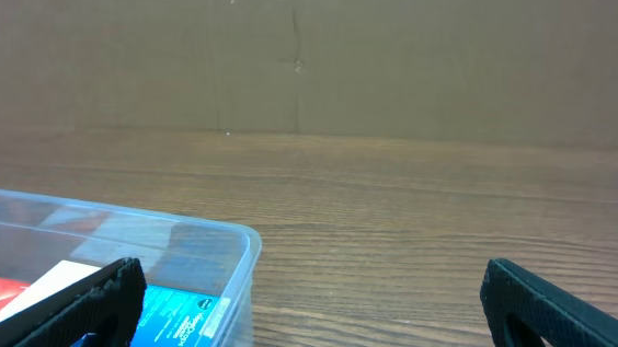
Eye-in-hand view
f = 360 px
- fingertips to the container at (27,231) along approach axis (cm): 18
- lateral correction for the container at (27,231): left
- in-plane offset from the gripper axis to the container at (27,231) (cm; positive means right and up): (-25, -12)
